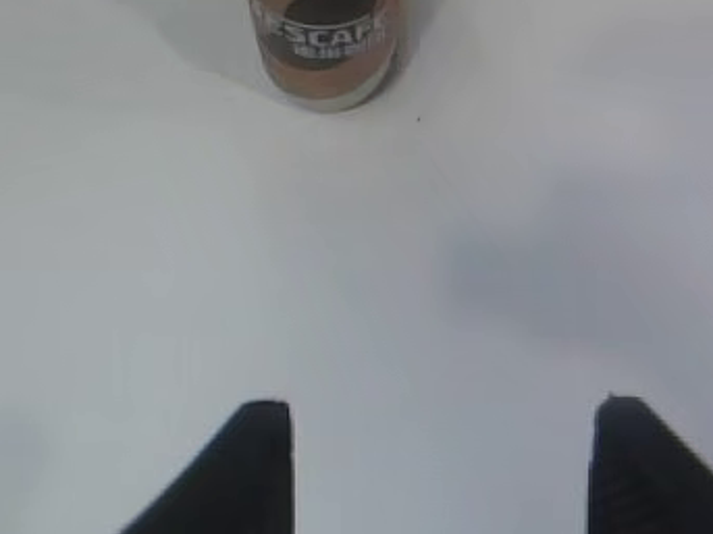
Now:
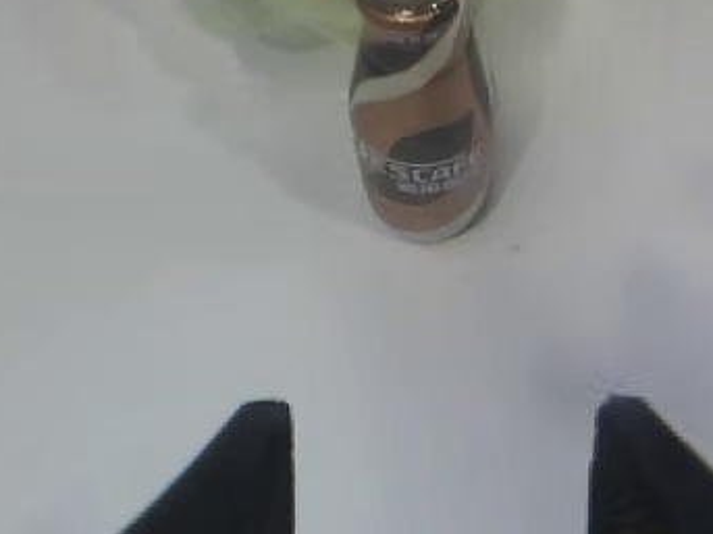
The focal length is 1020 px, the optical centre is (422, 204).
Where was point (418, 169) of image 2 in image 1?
[317, 31]
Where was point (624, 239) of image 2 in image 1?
[537, 113]
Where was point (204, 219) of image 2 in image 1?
[78, 77]
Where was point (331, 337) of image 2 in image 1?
[220, 211]
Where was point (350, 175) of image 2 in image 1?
[241, 31]
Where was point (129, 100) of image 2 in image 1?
out of view
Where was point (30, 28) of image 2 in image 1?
out of view
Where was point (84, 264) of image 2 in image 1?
out of view
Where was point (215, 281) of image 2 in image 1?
[91, 147]
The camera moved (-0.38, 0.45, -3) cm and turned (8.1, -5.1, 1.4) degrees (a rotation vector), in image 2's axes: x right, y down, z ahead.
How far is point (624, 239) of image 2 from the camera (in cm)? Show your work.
Same point in image 1: (537, 113)
Lens distortion: small
With the camera's turn undone = (537, 113) rotated by (-8.1, 5.1, -1.4) degrees = (629, 253)
Parallax in y = 253 - 239 = 14 px
Pixels from centre = 253 - 204 = 49 px
Depth = (focal length * move down - pixels from centre * move ahead) / parallax = (1020 * 0.45 - 49 * (-3)) / 14 = (459 - (-147)) / 14 = 606 / 14 = 43.3 cm
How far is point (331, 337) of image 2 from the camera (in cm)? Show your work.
Same point in image 1: (220, 211)
Lens distortion: small
With the camera's turn undone = (220, 211) rotated by (-8.1, 5.1, -1.4) degrees = (313, 359)
Parallax in y = 359 - 337 = 22 px
Pixels from centre = 359 - 204 = 155 px
Depth = (focal length * move down - pixels from centre * move ahead) / parallax = (1020 * 0.45 - 155 * (-3)) / 22 = (459 - (-465)) / 22 = 924 / 22 = 42.0 cm
